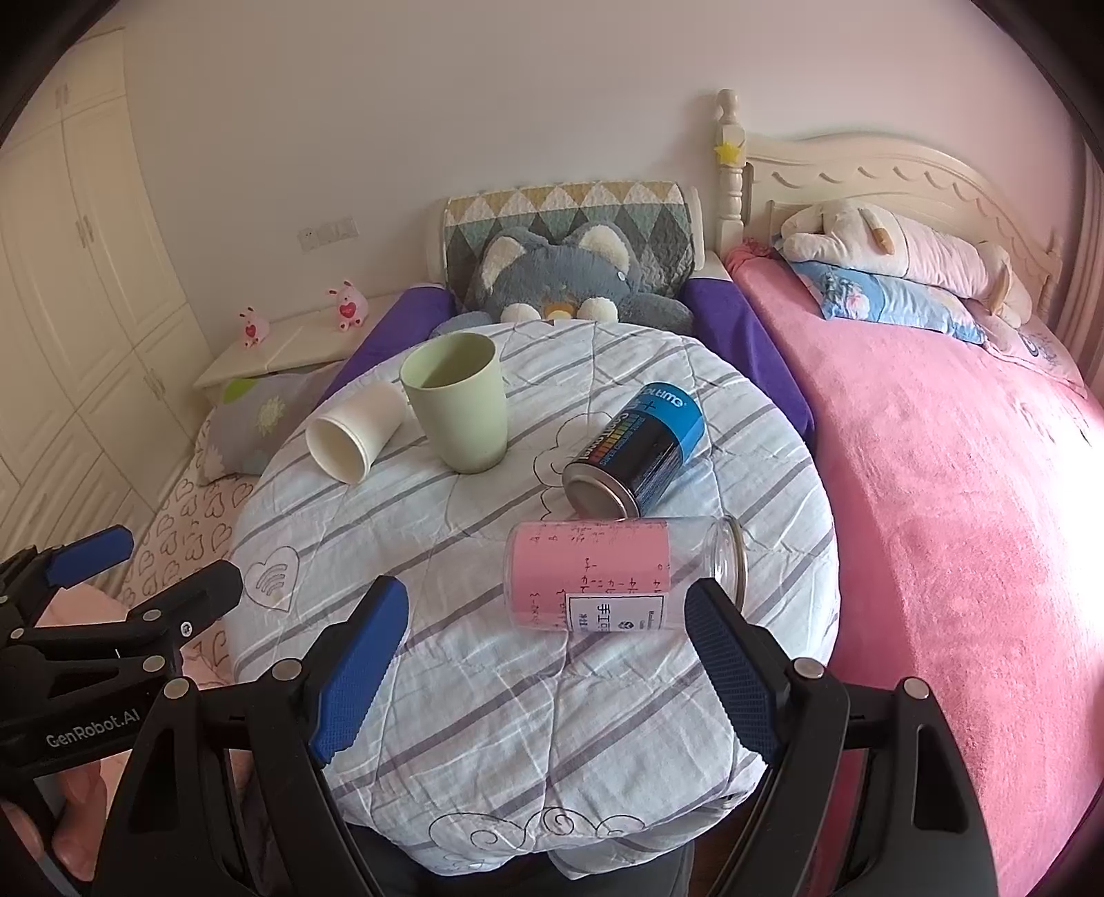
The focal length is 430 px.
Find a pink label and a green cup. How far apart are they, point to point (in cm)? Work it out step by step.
Pink label: pixel (565, 565), depth ≈ 22.6 cm
Green cup: pixel (473, 425), depth ≈ 32.6 cm
Difference across the image ≈ 10.9 cm
Depth difference = 32.6 - 22.6 = 10.0 cm
Total distance = √(difference across the image² + depth difference²) = √(10.9² + 10.0²) = 14.8 cm
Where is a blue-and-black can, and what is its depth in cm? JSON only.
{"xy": [619, 477], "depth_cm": 27.0}
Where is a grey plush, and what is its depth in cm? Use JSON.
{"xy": [550, 272], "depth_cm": 92.3}
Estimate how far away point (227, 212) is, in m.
1.110
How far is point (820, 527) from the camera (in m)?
0.284
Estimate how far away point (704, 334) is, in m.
0.794
